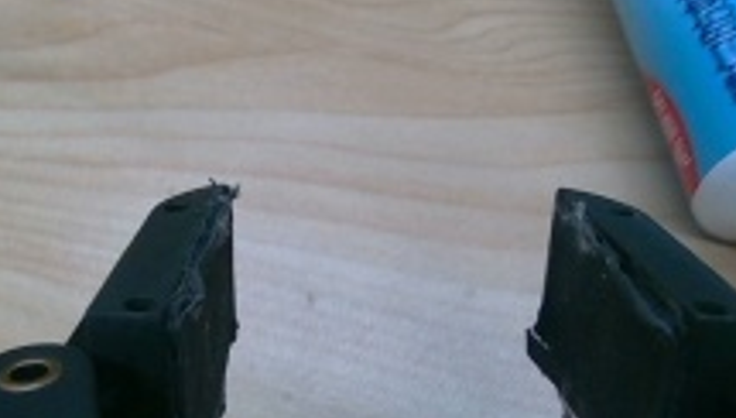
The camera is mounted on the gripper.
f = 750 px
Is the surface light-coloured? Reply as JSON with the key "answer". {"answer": "yes"}
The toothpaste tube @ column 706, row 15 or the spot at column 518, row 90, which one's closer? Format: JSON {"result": "toothpaste tube @ column 706, row 15"}
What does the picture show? Two worn black gripper fingers reach over a light wood-grain surface, with part of a blue, white and red container at the upper right.
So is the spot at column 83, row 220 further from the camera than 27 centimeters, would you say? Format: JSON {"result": false}
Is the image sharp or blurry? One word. Blurry
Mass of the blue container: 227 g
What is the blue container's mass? 227 g
